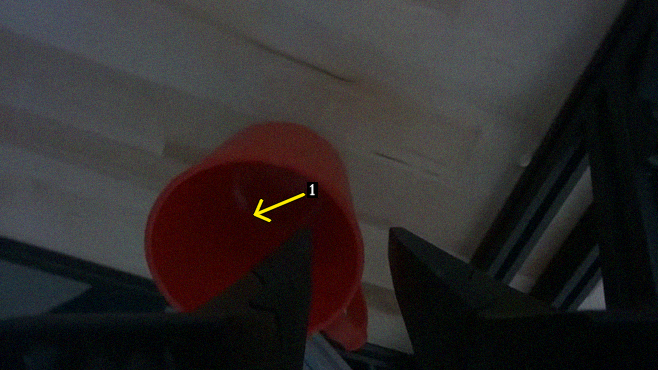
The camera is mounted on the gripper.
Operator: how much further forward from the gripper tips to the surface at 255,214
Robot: Measured along the approach axis, the fingertips are short of the surface at 255,214 by 9.8 cm.
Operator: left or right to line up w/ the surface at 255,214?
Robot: The side of the gripper that the surface at 255,214 is on is the left.
